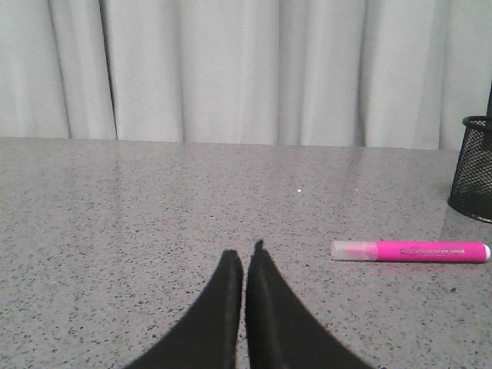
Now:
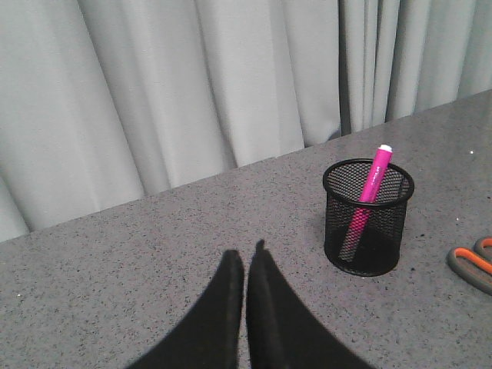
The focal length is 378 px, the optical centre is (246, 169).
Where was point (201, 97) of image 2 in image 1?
[351, 69]
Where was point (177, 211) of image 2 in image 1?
[304, 157]
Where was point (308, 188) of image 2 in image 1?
[437, 171]
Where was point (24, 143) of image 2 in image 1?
[205, 70]
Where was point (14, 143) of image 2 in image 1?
[199, 68]
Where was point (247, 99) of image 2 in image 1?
[393, 82]
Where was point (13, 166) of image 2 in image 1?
[191, 87]
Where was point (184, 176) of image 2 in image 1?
[315, 139]
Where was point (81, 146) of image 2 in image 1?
[246, 78]
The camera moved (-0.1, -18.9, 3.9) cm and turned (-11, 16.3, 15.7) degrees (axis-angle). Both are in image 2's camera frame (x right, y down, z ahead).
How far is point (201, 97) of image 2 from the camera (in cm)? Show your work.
Same point in image 1: (351, 69)
Lens distortion: small
With the camera's turn undone = (351, 69) rotated by (11, -16.3, -15.7) degrees = (203, -21)
Disparity in y = -21 - 97 = -118 px
Pixels from centre = -21 - 169 = -190 px
Depth = (focal length × move down - pixels from centre × move ahead) / disparity = (378 × (-18.9) - (-190) × 3.9) / (-118) = (-7144.2 - (-741)) / (-118) = -6403.2 / (-118) = 54.3 cm
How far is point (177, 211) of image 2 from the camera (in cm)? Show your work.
Same point in image 1: (304, 157)
Lens distortion: small
With the camera's turn undone = (304, 157) rotated by (11, -16.3, -15.7) degrees = (181, 83)
Disparity in y = 83 - 211 = -128 px
Pixels from centre = 83 - 169 = -86 px
Depth = (focal length × move down - pixels from centre × move ahead) / disparity = (378 × (-18.9) - (-86) × 3.9) / (-128) = (-7144.2 - (-335.4)) / (-128) = -6808.8 / (-128) = 53.2 cm
